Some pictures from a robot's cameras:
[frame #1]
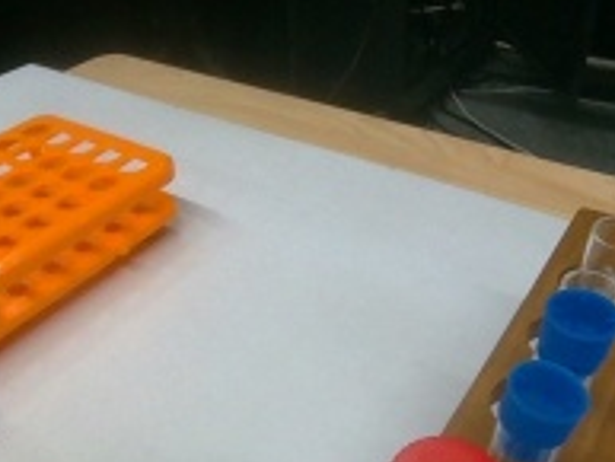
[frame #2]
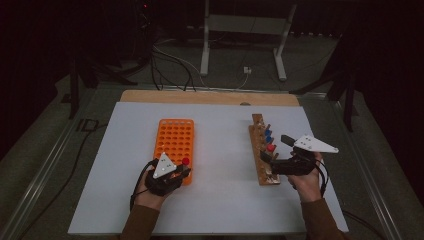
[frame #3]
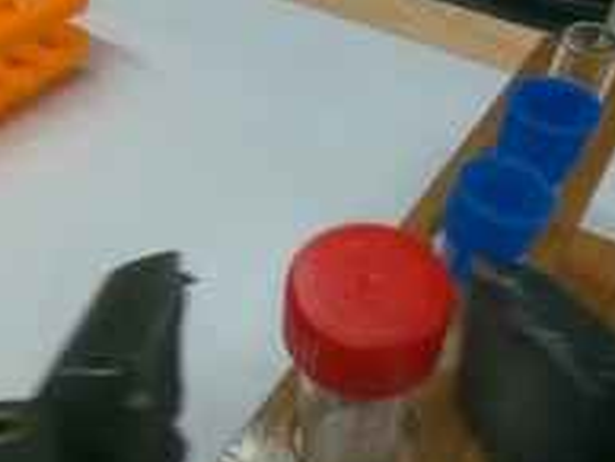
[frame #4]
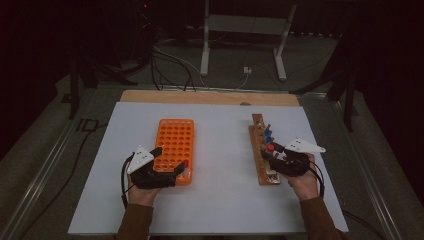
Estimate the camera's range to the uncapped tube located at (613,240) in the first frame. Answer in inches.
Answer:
8.5 in
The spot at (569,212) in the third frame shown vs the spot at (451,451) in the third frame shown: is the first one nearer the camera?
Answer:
no
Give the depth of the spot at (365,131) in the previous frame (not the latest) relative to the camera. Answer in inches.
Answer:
13.3 in
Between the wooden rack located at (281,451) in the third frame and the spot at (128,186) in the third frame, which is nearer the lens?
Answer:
the wooden rack located at (281,451) in the third frame
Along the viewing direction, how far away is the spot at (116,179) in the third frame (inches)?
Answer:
12.0 in
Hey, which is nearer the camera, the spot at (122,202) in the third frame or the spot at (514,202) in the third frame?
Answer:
the spot at (514,202) in the third frame
